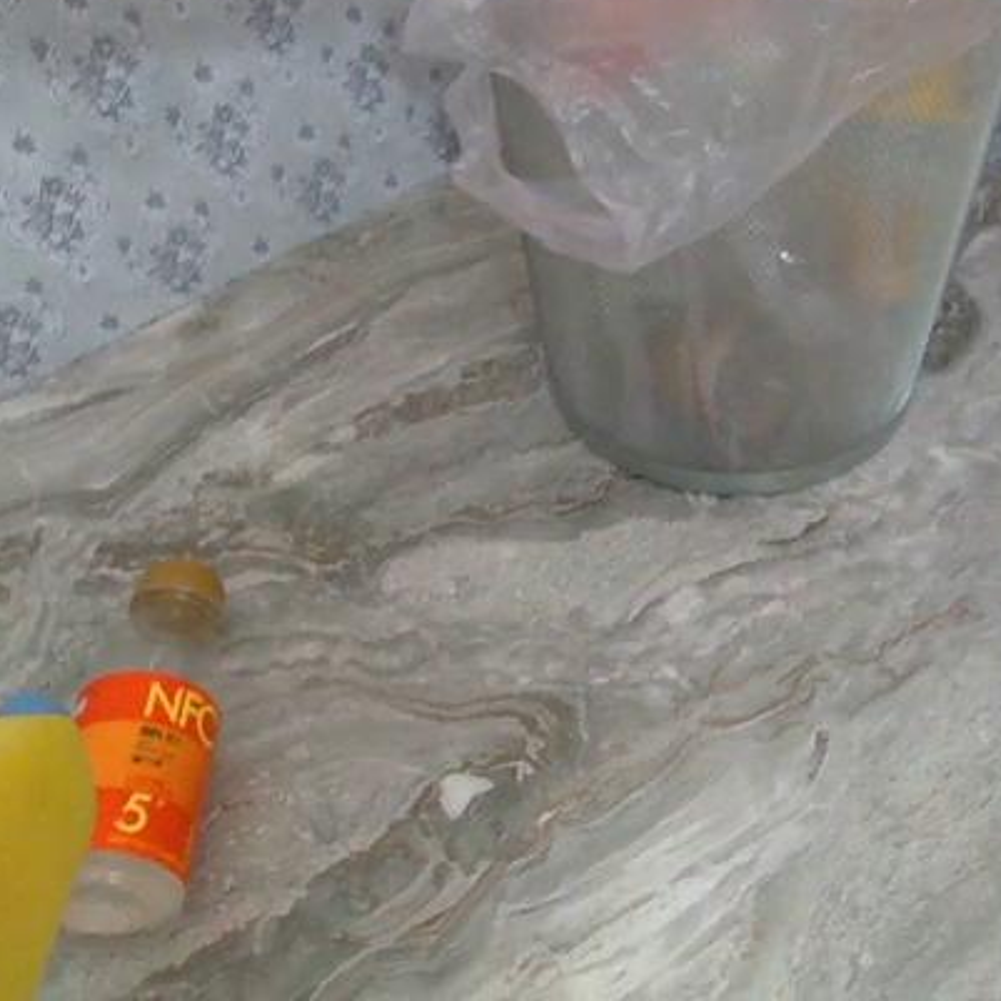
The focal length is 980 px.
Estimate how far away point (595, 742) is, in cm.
41.5
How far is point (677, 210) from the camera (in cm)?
36.8
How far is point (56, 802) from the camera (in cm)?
8.8
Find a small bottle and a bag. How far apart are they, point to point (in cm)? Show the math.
Small bottle: pixel (143, 790), depth ≈ 35.3 cm
Bag: pixel (575, 128), depth ≈ 34.5 cm
Gap across the image ≈ 28.5 cm
Depth gap = 35.3 - 34.5 = 0.8 cm
Straight-line distance = √(gap across the image² + depth gap²) = √(28.5² + 0.8²) = 28.5 cm
